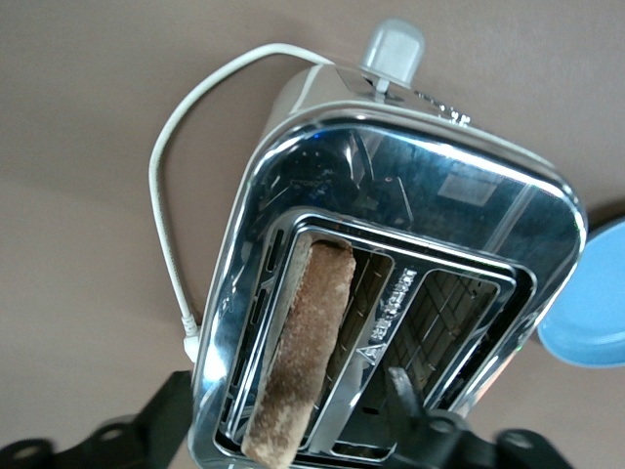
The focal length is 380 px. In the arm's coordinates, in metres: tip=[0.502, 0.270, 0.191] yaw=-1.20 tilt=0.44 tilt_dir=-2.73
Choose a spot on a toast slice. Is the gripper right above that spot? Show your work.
Toast slice: at (301, 352)
Where the gripper would land: (291, 381)
Error right in the picture ~ 0.006 m
Error up in the picture ~ 0.036 m
Picture right, in the arm's axes = (cos(yaw), sin(yaw)) = (cos(-1.20), sin(-1.20)) = (0.362, -0.932)
Picture up, in the arm's axes = (-sin(yaw), cos(yaw)) = (0.932, 0.362)
Move = error right * picture right + error up * picture up = 0.006 * (0.362, -0.932) + 0.036 * (0.932, 0.362) = (0.036, 0.007) m
Target = tip + move = (0.502, 0.270) + (0.036, 0.007) = (0.538, 0.277) m
Distance to move = sqrt(0.036**2 + 0.007**2) = 0.037 m
Lined up (within 0.02 m)? 0.037 >= 0.02, so no
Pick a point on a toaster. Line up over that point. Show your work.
Toaster: at (391, 196)
Where the gripper would land: (291, 381)
Error right in the picture ~ 0.041 m
Error up in the picture ~ 0.077 m
Picture right, in the arm's axes = (cos(yaw), sin(yaw)) = (cos(-1.20), sin(-1.20)) = (0.362, -0.932)
Picture up, in the arm's axes = (-sin(yaw), cos(yaw)) = (0.932, 0.362)
Move = error right * picture right + error up * picture up = 0.041 * (0.362, -0.932) + 0.077 * (0.932, 0.362) = (0.087, -0.010) m
Target = tip + move = (0.502, 0.270) + (0.087, -0.010) = (0.589, 0.260) m
Distance to move = sqrt(0.087**2 + (-0.010)**2) = 0.088 m
Lined up before moving (within 0.02 m)? 0.088 >= 0.02, so no
